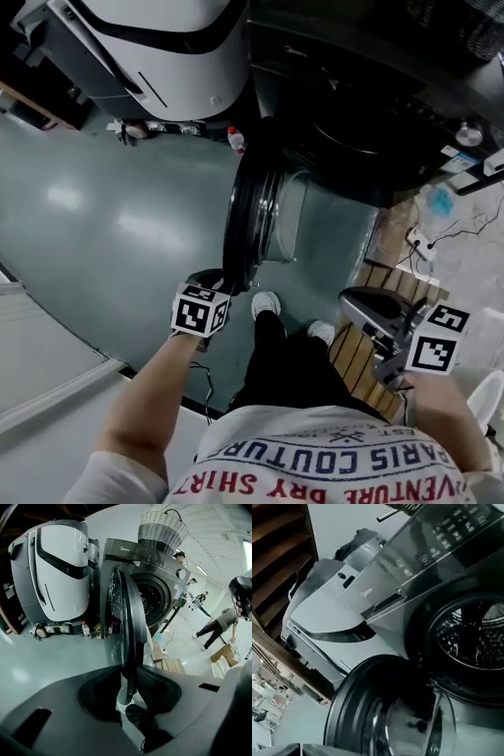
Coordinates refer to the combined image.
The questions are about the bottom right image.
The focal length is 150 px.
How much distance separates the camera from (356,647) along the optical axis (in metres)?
0.82

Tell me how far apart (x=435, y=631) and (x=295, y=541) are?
1.76m

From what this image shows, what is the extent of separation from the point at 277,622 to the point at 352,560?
1136mm

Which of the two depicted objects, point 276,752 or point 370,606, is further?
point 370,606

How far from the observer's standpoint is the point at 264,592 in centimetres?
125.7

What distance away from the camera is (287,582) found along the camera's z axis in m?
1.56

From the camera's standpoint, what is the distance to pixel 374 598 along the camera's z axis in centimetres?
46.1

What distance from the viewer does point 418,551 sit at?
326 mm

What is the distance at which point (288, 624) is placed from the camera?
2.813 feet

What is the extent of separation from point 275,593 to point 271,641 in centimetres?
54.2

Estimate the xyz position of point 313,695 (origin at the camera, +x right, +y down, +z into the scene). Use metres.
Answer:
(-0.802, 0.864, 1.766)

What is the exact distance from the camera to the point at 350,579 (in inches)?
35.21

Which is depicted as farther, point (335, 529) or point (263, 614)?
point (335, 529)

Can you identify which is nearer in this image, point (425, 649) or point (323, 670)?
point (425, 649)

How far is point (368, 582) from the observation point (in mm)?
432

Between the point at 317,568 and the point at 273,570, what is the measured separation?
0.95m

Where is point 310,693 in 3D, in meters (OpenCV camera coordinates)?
(-0.847, 0.840, 1.766)
